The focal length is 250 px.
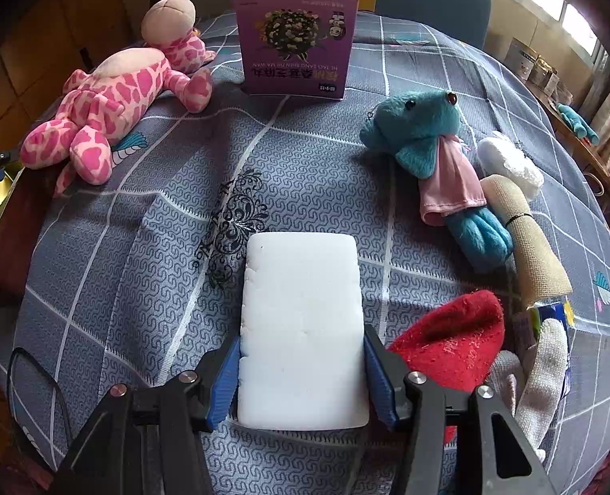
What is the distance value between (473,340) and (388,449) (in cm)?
7.1

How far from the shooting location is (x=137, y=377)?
0.310 feet

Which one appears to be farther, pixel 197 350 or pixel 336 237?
pixel 336 237

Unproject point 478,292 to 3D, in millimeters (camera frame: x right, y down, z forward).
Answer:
(90, 22, 104)

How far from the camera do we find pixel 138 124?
19.7 cm

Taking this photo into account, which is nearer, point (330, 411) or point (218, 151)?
point (330, 411)

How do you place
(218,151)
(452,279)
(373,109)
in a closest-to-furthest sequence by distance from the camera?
(452,279) → (218,151) → (373,109)

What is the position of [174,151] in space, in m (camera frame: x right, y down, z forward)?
(-0.109, -0.082, 0.175)

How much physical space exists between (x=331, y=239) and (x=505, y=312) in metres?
0.14

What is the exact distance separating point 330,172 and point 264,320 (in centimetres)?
11.2

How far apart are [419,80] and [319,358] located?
382 mm

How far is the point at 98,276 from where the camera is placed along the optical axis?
0.12m

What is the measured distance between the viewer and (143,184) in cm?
15.7

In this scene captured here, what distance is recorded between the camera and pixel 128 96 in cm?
15.5

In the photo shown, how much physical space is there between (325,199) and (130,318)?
0.14 metres

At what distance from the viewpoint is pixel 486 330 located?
3.91 inches

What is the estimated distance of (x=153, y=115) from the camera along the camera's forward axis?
204mm

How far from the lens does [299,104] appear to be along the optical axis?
0.21m

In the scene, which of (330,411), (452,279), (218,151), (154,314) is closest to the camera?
(330,411)

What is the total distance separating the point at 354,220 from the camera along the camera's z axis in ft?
0.50

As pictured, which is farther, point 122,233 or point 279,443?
point 122,233

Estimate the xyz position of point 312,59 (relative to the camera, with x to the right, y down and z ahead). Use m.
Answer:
(0.007, -0.176, 0.181)

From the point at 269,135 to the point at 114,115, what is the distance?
0.15 m
